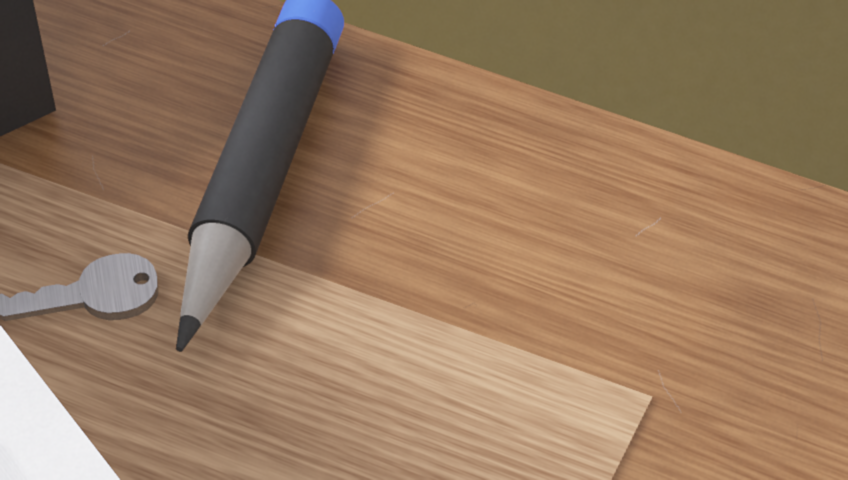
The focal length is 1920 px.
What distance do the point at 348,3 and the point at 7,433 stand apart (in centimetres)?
124.5

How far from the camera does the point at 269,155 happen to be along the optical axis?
47.8 centimetres

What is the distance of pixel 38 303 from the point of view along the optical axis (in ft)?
1.518

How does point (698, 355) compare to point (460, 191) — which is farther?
point (460, 191)

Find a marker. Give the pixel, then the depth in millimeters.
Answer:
(257, 156), 475 millimeters

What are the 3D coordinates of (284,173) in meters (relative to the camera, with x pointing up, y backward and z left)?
(0.017, -0.482, 0.035)

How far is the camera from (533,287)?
1.538ft

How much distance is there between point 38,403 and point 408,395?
0.162 meters

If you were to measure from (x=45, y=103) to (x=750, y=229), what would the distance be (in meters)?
0.186

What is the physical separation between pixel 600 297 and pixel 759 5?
3.557ft

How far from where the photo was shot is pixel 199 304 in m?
0.450

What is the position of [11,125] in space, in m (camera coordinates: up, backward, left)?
(0.030, -0.504, 0.108)

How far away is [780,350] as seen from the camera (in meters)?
0.455

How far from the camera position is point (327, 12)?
51.4cm

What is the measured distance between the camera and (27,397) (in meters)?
0.295

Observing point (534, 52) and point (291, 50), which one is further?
point (534, 52)

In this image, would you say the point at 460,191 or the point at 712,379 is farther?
the point at 460,191

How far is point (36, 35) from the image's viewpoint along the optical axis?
1.608 feet
